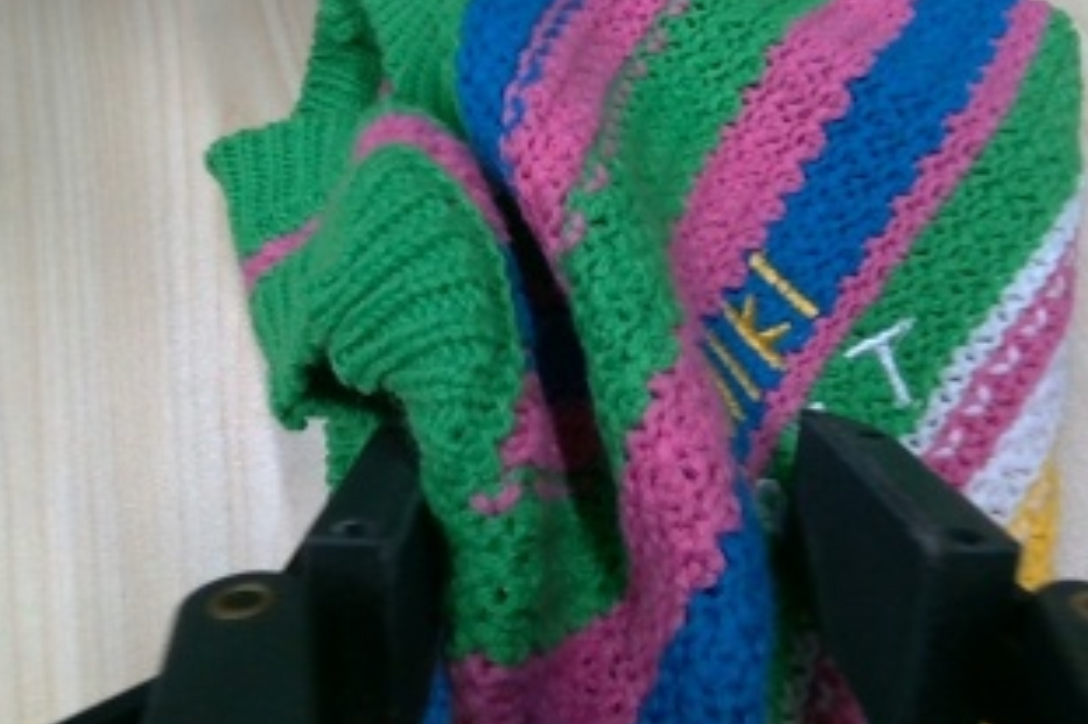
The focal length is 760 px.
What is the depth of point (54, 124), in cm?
17.4
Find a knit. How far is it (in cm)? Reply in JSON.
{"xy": [634, 218], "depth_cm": 8.9}
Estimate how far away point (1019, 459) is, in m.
0.09
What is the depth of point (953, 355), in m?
0.10
